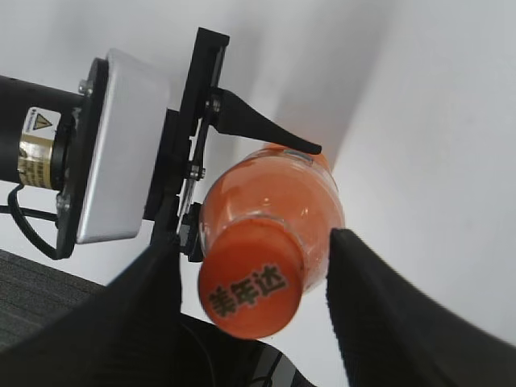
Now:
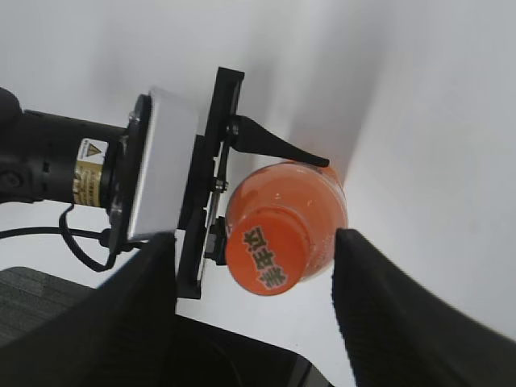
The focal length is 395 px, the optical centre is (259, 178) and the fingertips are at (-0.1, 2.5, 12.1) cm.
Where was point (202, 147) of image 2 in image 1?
[176, 124]
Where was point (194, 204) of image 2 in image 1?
[165, 192]
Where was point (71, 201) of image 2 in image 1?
[18, 181]
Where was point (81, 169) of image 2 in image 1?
[27, 145]
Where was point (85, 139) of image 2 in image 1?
[33, 107]
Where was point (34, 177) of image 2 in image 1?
out of view
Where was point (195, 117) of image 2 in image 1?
[166, 92]
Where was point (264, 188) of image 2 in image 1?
[250, 186]
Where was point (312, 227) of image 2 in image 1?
[308, 247]
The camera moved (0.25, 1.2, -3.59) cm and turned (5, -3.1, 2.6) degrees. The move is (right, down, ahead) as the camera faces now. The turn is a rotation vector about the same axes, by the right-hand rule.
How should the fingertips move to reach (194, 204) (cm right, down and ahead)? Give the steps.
In image 1: (165, 192)
Lens distortion: small
Corrected for the turn = (165, 192) rotated by (-5, 3.1, -2.6) degrees = (188, 230)
Disparity in y = 230 - 204 = 26 px
Pixels from centre = 230 - 178 = 52 px
Depth = (focal length * move down - pixels from centre * move ahead) / disparity = (395 * 1.2 - 52 * (-3.59)) / 26 = (474 - (-186.68)) / 26 = 660.68 / 26 = 25.4 cm
Right of the camera = (x - centre x) * depth / focal length = (194 - 259) * 25.4 / 395 = -4.2 cm
Down from the camera = (y - centre y) * depth / focal length = (204 - 178) * 25.4 / 395 = 1.7 cm
From the fingertips = (right, down, depth) - fingertips = (-4.2, 1.7, 25.4) - (-0.1, 2.5, 12.1) = (-4.1, -0.8, 13.3) cm
Would the fingertips close on that exact spot? no
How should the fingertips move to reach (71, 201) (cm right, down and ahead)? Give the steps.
In image 1: (18, 181)
Lens distortion: small
Corrected for the turn = (18, 181) rotated by (-5, 3.1, -2.6) degrees = (46, 225)
Disparity in x = 46 - 71 = -25 px
Pixels from centre = 46 - 259 = -213 px
Depth = (focal length * move right - pixels from centre * move ahead) / disparity = (395 * 0.25 - (-213) * (-3.59)) / (-25) = (98.75 - 764.67) / (-25) = -665.92 / (-25) = 26.6 cm
Right of the camera = (x - centre x) * depth / focal length = (71 - 259) * 26.6 / 395 = -12.7 cm
Down from the camera = (y - centre y) * depth / focal length = (201 - 178) * 26.6 / 395 = 1.5 cm
From the fingertips = (right, down, depth) - fingertips = (-12.7, 1.5, 26.6) - (-0.1, 2.5, 12.1) = (-12.6, -1.0, 14.5) cm
Would the fingertips close on that exact spot? no
